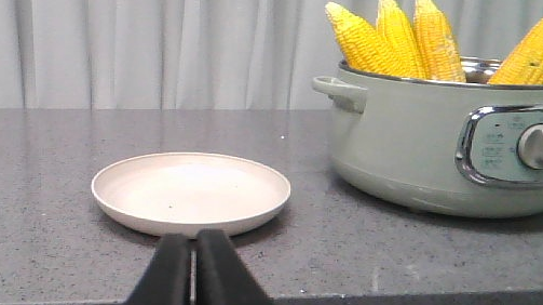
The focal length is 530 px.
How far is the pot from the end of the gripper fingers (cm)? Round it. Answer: 42 cm.
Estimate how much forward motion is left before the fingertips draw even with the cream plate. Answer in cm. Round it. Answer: 39 cm.
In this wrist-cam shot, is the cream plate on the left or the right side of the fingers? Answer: Left.
